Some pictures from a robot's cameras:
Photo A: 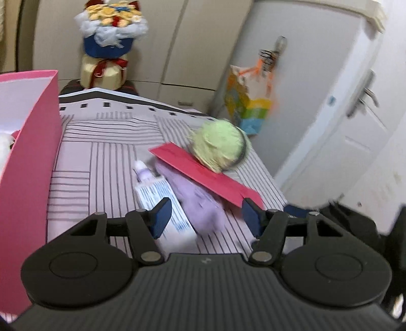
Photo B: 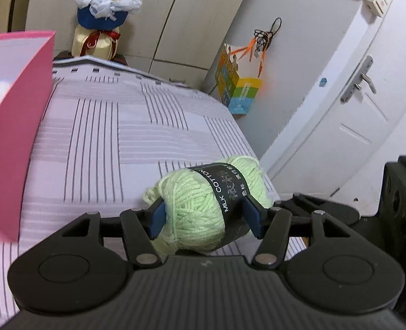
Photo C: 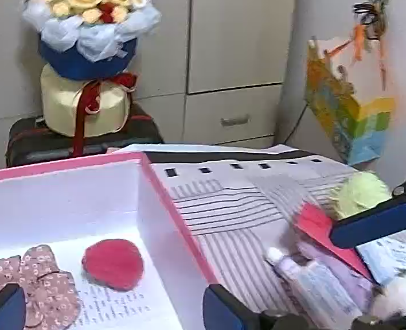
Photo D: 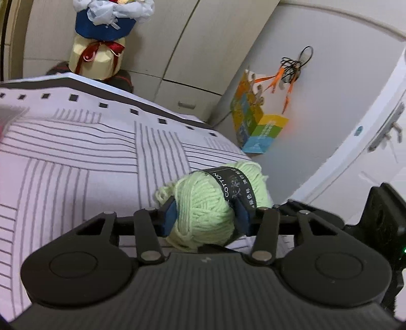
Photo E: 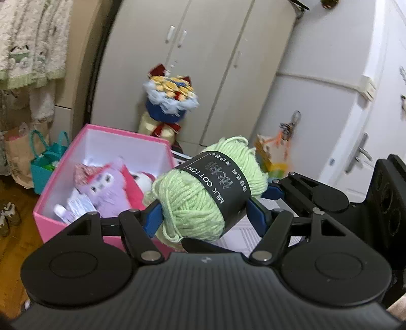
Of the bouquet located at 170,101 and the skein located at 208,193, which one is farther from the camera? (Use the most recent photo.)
the bouquet
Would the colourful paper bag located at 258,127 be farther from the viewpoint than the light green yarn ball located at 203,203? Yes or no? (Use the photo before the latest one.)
yes
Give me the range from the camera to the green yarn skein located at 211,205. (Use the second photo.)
13.8 centimetres
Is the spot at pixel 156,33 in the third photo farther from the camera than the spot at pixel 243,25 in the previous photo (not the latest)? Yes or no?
yes
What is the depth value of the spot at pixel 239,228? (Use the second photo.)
15.2 centimetres
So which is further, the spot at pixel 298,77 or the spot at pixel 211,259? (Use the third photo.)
the spot at pixel 298,77
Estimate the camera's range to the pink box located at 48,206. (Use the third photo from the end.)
42.5 centimetres
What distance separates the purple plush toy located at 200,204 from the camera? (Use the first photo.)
22.6 centimetres
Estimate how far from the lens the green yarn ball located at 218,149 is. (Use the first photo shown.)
26.9 centimetres
